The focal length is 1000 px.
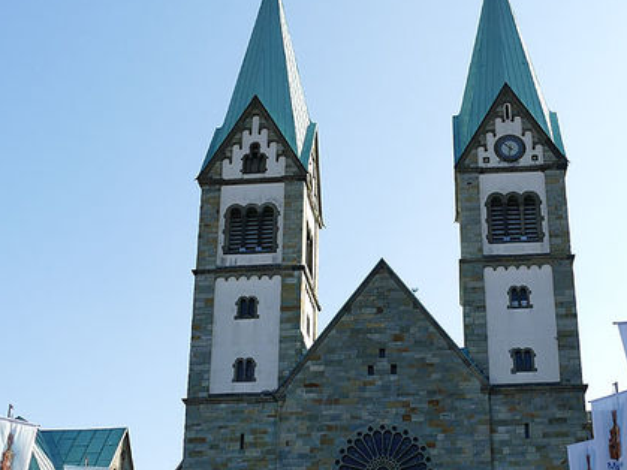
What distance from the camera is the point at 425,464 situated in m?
30.8

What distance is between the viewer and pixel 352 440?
3160 cm

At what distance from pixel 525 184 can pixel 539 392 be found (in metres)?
8.98

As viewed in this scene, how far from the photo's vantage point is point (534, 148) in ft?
126

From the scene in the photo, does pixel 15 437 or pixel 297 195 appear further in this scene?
pixel 297 195

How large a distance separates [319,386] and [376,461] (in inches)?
128

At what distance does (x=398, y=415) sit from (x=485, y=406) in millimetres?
2823

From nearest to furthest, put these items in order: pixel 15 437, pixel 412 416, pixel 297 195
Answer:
pixel 15 437
pixel 412 416
pixel 297 195

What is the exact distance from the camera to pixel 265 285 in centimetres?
3638

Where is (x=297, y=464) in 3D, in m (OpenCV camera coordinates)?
(-0.53, 7.30, 31.43)

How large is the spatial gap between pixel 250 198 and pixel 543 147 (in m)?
11.4

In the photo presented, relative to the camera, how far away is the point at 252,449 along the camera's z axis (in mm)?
32260

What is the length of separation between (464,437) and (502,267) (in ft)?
22.9

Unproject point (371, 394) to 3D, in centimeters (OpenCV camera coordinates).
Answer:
(190, 520, 3235)

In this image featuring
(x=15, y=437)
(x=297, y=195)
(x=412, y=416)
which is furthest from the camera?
(x=297, y=195)

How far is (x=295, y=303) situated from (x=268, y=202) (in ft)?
15.8

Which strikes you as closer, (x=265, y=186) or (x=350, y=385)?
(x=350, y=385)

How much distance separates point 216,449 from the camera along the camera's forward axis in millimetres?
32499

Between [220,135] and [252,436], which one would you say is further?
[220,135]

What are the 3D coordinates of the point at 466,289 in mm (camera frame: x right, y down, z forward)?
(5384, 1915, 34949)

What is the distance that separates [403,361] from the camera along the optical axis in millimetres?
32827

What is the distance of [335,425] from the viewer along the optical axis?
32.0m

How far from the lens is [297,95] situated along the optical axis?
43423 mm
